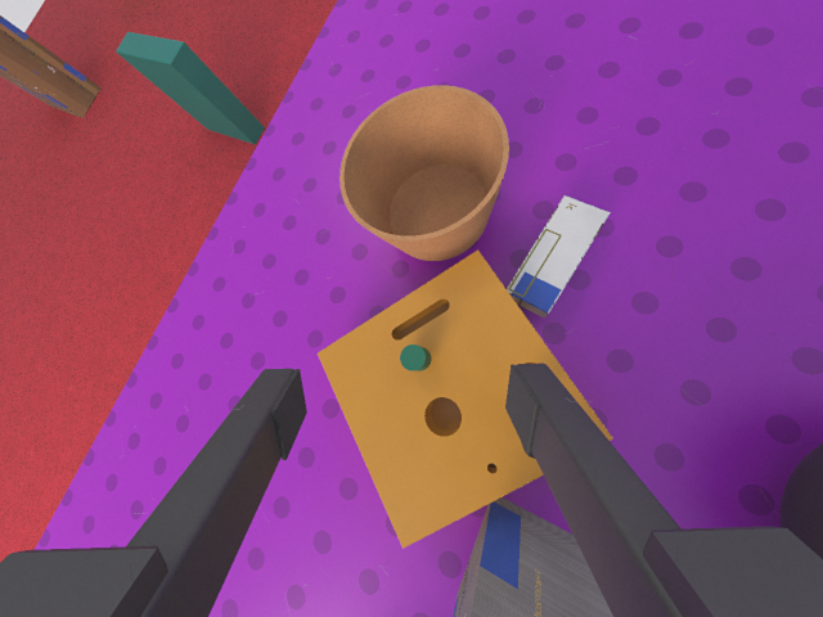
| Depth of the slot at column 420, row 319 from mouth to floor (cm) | 1.5 |
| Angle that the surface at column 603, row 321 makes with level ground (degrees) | 0 |
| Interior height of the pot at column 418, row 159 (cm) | 6.0 |
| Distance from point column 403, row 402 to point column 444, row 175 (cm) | 18.3 |
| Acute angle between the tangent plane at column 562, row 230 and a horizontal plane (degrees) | 0 |
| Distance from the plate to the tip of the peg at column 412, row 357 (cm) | 1.8 |
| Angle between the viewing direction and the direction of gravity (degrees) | 19 |
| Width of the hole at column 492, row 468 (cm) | 0.6 |
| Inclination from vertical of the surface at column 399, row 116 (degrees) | 9 |
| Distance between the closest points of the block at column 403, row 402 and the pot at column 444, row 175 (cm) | 1.1 |
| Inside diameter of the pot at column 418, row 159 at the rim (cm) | 10.2 |
